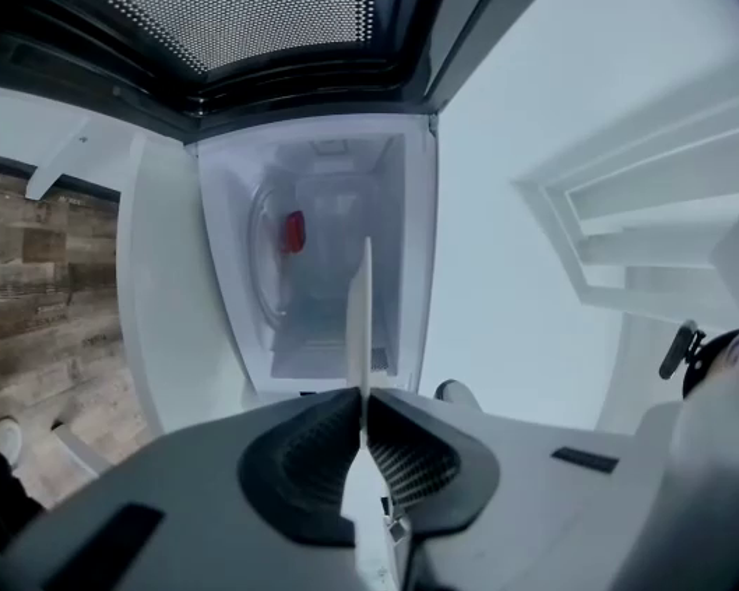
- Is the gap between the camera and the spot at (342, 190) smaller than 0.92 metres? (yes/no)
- Yes.
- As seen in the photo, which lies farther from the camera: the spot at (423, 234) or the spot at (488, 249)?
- The spot at (488, 249).
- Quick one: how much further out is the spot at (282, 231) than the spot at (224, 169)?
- 0.160 metres.
